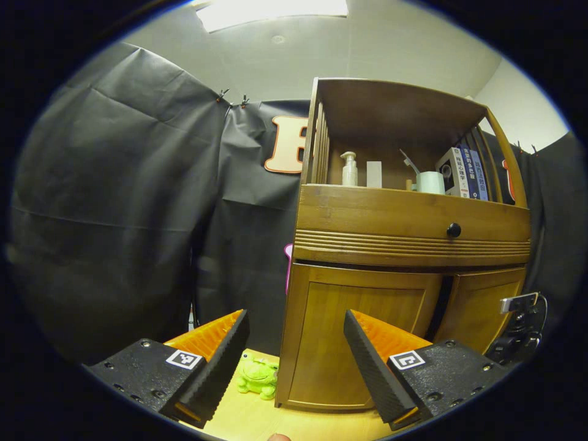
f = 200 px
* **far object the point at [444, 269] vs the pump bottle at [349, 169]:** pump bottle at [349, 169]
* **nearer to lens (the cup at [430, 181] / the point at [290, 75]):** cup at [430, 181]
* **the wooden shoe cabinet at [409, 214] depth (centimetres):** 28.0
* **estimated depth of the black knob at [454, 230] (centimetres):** 24.2
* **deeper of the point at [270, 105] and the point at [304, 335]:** point at [270, 105]
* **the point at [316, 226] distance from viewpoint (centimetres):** 31.8
